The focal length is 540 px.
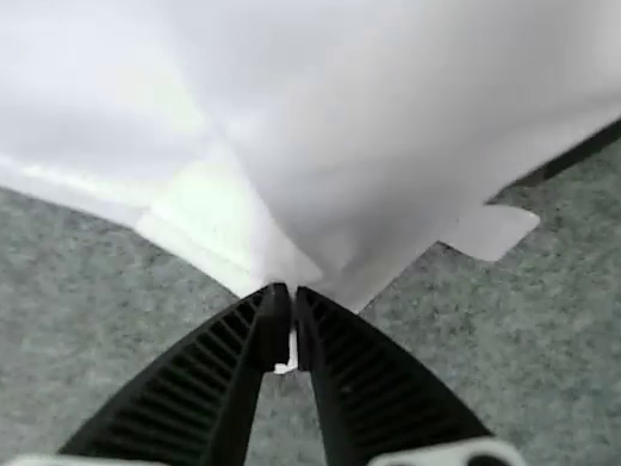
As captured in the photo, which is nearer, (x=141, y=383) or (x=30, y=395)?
(x=141, y=383)

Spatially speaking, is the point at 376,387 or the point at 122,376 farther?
the point at 122,376

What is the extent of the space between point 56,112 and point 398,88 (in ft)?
0.24

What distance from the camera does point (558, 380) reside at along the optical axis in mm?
174

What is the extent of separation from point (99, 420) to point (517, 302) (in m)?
0.11

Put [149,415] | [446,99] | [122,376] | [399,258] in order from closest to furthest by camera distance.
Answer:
[149,415]
[446,99]
[399,258]
[122,376]

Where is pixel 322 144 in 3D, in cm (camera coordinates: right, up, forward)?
(0.3, 2.0, 11.9)

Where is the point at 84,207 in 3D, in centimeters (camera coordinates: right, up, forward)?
(-5.2, 0.6, 12.5)

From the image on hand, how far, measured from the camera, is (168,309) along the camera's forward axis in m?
0.15

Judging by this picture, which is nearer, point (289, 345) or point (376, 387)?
point (376, 387)

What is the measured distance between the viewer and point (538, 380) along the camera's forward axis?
6.82 inches

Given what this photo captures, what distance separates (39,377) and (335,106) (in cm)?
12.3

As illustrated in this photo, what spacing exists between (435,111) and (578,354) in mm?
97

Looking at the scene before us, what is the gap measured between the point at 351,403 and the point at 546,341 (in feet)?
0.31

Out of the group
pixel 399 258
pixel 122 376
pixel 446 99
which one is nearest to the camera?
pixel 446 99

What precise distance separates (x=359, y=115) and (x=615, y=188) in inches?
2.55

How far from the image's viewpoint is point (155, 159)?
121 millimetres

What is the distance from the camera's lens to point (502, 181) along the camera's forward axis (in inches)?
4.88

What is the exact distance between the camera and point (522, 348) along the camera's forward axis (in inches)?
6.43

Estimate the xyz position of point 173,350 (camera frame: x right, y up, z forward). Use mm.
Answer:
(-26, -23, 105)

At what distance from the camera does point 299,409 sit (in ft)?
0.59

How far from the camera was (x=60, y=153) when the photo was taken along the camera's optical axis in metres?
0.12

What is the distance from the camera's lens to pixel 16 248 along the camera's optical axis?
13.5 centimetres
